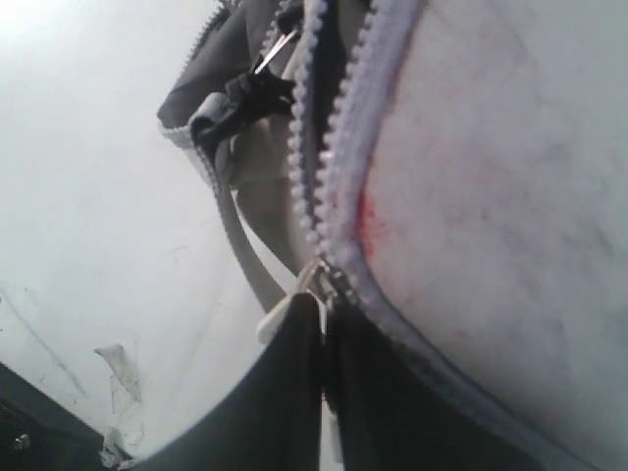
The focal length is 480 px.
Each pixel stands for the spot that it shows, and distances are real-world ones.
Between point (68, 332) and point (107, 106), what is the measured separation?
13.6cm

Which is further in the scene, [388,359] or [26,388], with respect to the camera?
[26,388]

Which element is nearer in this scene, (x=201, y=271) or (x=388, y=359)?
(x=388, y=359)

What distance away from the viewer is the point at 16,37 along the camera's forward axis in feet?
1.029

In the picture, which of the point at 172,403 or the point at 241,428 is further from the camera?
the point at 172,403

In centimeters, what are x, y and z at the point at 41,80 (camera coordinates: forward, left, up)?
(30.6, 17.0, 8.3)

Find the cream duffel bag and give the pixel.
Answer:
(490, 197)

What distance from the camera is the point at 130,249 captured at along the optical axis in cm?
28.0

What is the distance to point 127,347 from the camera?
0.277 meters

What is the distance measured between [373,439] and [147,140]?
0.828 ft

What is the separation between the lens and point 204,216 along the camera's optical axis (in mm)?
268

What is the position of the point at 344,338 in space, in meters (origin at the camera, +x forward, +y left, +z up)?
(0.093, -0.006, -0.024)

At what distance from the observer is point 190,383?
26.4 cm

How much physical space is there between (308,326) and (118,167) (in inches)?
8.84

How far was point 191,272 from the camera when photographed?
0.268m

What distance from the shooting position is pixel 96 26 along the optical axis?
29.6 cm

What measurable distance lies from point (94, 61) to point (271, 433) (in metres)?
0.289

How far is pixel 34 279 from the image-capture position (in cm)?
29.8
